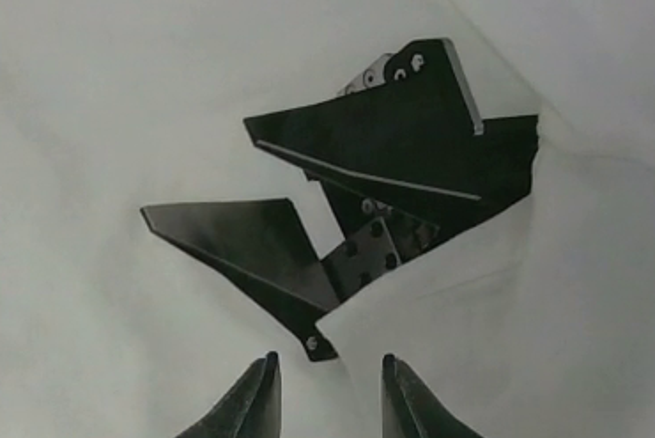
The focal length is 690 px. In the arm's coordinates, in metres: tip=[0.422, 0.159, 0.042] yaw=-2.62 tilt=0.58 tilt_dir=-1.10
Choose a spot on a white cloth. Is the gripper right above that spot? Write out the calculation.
White cloth: pixel (29, 48)
Going straight down, the gripper lands at: (326, 336)
Error right in the image ≈ -0.064 m
Error up in the image ≈ 0.069 m
Image right, in the arm's axes = (cos(yaw), sin(yaw)) = (cos(-2.62), sin(-2.62)) = (-0.867, -0.498)
Image up, in the arm's axes = (-sin(yaw), cos(yaw)) = (0.498, -0.867)
Move = error right × image right + error up × image up = -0.064 × (-0.867, -0.498) + 0.069 × (0.498, -0.867) = (0.090, -0.028) m
Target = tip + move = (0.422, 0.159) + (0.090, -0.028) = (0.512, 0.131) m
Distance to move = √(0.090² + (-0.028)²) = 0.094 m
Lined up (within 0.02 m)? 0.094 ≥ 0.02, so no
